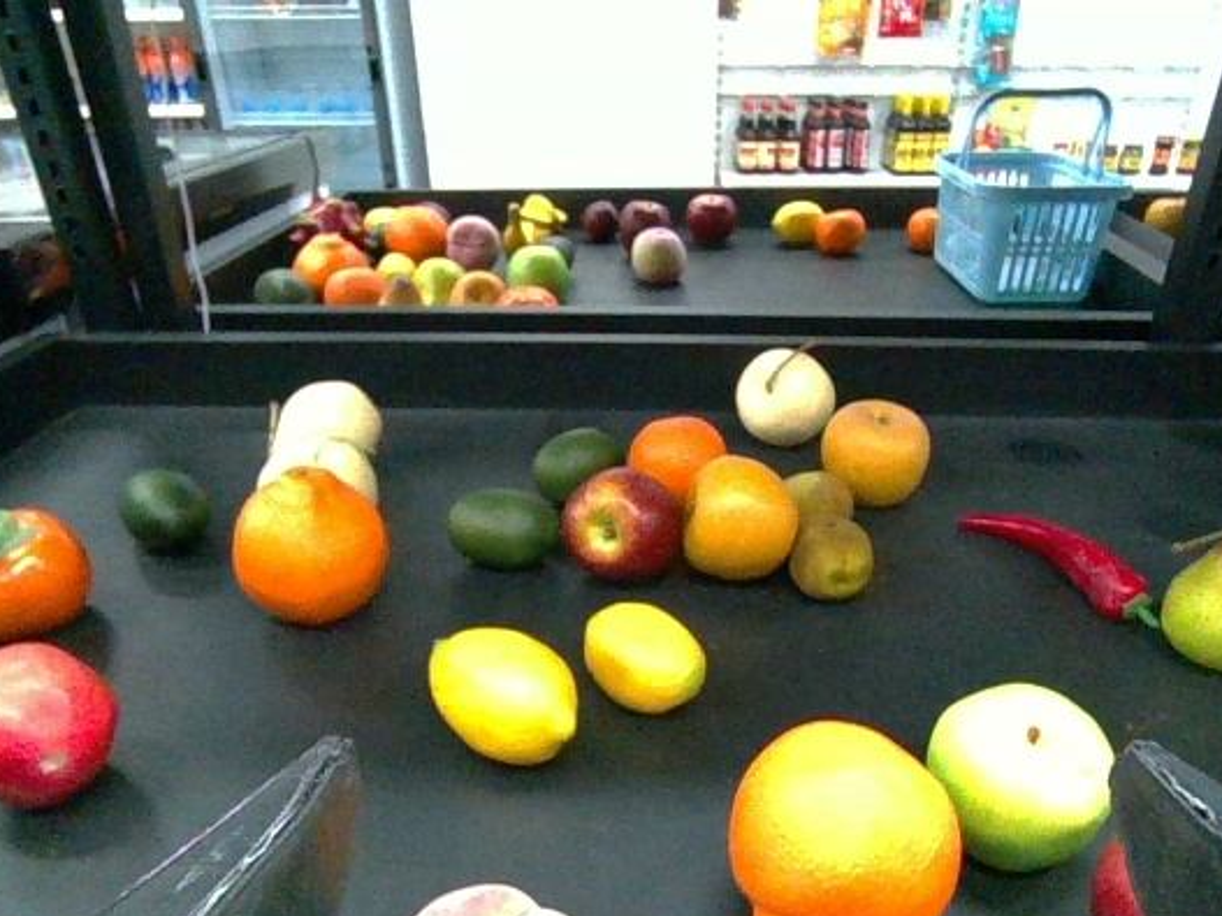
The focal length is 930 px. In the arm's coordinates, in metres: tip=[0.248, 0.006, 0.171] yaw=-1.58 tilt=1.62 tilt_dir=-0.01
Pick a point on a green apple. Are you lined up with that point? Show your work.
Green apple: at (1023, 775)
Going straight down, the gripper lands: below the picture
Error right in the picture ≈ 0.154 m
Error up in the picture ≈ 0.247 m
Picture right, in the arm's axes = (cos(yaw), sin(yaw)) = (cos(-1.58), sin(-1.58)) = (-0.009, -1.000)
Picture up, in the arm's axes = (-sin(yaw), cos(yaw)) = (1.000, -0.009)
Move = error right * picture right + error up * picture up = 0.154 * (-0.009, -1.000) + 0.247 * (1.000, -0.009) = (0.246, -0.156) m
Target = tip + move = (0.248, 0.006) + (0.246, -0.156) = (0.494, -0.150) m
Length of the move = sqrt(0.246^2 + (-0.156)^2) = 0.291 m
Lined up (within 0.02 m)? 0.291 >= 0.02, so no
